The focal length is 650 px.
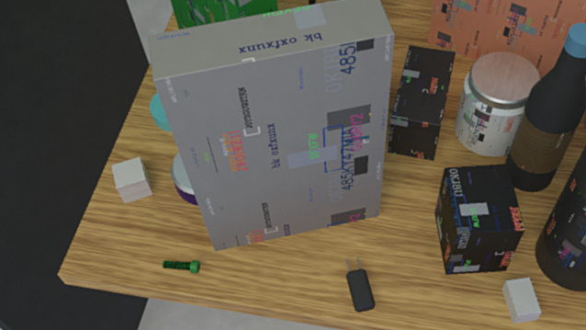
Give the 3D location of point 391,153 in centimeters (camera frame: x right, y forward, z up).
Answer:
(12.7, 83.1, 1.5)

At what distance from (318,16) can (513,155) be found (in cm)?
33.5

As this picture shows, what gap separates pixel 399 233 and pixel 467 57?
0.998ft

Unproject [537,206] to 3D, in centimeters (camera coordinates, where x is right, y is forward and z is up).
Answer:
(29.5, 77.3, -5.0)

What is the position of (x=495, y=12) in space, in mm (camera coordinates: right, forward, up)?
(260, 834, 196)

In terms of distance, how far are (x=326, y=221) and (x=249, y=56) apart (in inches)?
11.25

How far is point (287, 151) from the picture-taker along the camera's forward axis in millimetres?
638

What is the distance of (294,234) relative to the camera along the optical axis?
77.3cm

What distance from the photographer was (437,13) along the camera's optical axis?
892mm

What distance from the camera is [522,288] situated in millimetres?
689

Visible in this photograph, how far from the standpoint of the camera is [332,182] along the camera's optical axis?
0.699m

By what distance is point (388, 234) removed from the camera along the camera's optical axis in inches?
30.09

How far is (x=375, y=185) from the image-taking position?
0.721 m

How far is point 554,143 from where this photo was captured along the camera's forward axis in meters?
0.704

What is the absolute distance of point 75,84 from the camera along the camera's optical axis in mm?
1071
